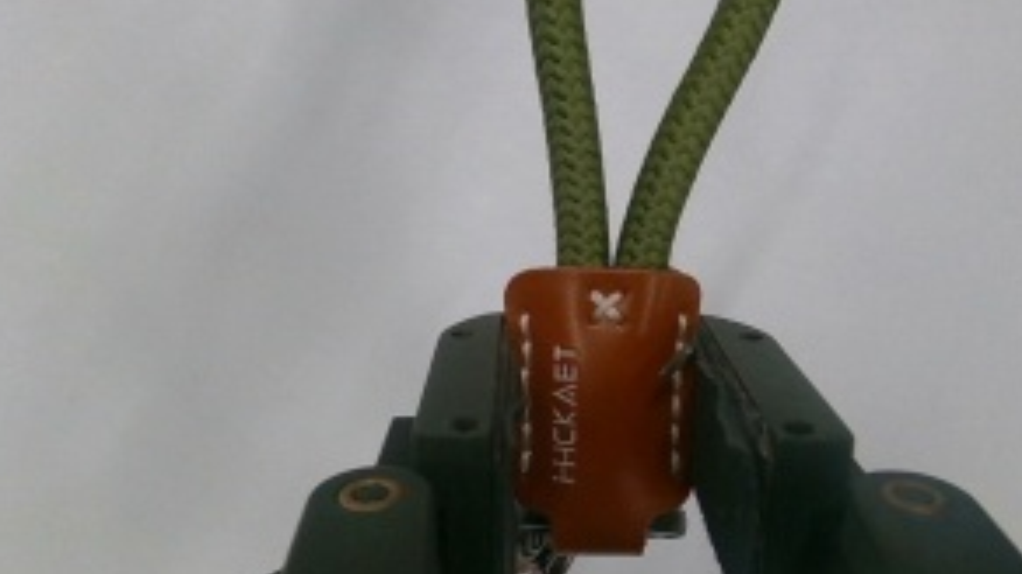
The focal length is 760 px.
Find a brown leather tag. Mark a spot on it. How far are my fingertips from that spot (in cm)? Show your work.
Where the fingertips would meet: pixel (586, 359), depth ≈ 10.8 cm
Brown leather tag: pixel (600, 323), depth ≈ 9.5 cm
Ahead = object depth - fingertip depth = 9.5 - 10.8 = -1.3 cm
Right of the fingertips ≈ 0.1 cm
Down from the fingertips ≈ -0.4 cm
Straight-line distance = √(ahead² + right² + down²) = √((-1.3)² + 0.1² + (-0.4)²) = 1.4 cm
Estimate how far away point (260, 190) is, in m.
0.22
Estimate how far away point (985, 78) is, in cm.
24.8
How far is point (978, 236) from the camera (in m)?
0.25
